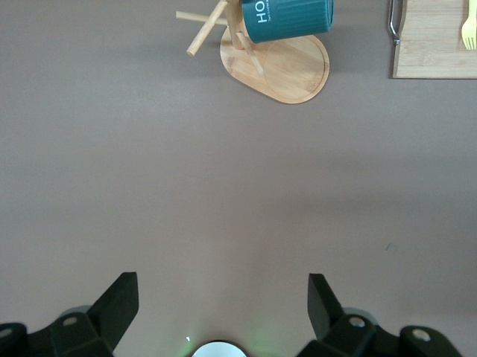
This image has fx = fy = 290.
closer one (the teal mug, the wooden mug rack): the teal mug
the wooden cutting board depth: 543 millimetres
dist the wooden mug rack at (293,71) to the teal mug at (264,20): 236 millimetres
